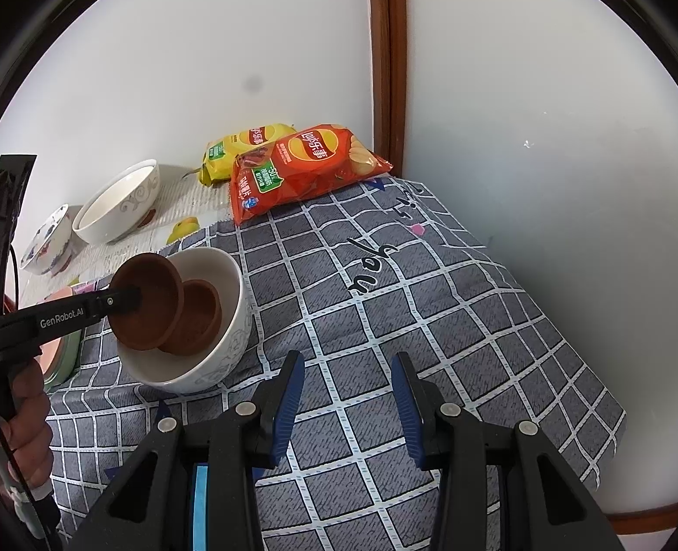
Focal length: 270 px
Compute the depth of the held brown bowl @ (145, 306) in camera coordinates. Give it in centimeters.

About 16.8 cm from the camera.

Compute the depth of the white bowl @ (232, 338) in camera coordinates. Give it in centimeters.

About 15.7 cm from the camera.

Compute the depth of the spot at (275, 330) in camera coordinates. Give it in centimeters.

About 21.2 cm from the camera.

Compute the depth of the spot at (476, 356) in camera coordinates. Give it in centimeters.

About 17.8 cm from the camera.

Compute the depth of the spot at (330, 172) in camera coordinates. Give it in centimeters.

About 30.4 cm from the camera.

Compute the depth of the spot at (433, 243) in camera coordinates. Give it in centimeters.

About 25.3 cm from the camera.

